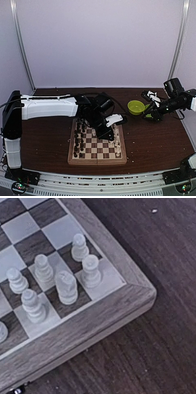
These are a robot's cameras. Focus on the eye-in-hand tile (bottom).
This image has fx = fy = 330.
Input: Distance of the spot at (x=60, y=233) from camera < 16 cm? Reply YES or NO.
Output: NO
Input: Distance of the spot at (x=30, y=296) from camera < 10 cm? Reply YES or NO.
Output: NO
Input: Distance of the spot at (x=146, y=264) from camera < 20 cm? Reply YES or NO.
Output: NO
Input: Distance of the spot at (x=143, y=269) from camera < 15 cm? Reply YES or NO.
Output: NO
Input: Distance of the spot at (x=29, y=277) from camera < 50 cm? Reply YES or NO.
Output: YES
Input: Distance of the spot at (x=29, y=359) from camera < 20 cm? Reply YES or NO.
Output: NO
